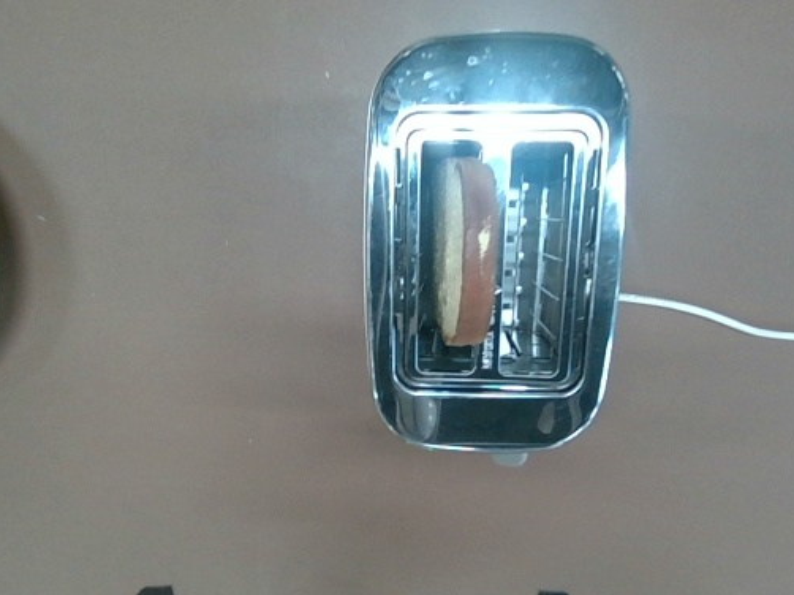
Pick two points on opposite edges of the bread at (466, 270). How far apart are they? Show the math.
Actual span: about 9.9 cm
Endpoints: (466, 159), (466, 344)
Apparent span = 344 - 159 = 185 px
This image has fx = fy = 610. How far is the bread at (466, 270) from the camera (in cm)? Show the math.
Distance from the camera = focal length * actual span / apparent span = 610 * 9.9 / 185 = 32.6 cm
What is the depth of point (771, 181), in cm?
51.0
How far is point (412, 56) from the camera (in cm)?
34.0
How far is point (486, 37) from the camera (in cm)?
33.8
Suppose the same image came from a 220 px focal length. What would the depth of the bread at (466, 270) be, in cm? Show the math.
Distance from the camera = focal length * actual span / apparent span = 220 * 9.9 / 185 = 11.8 cm
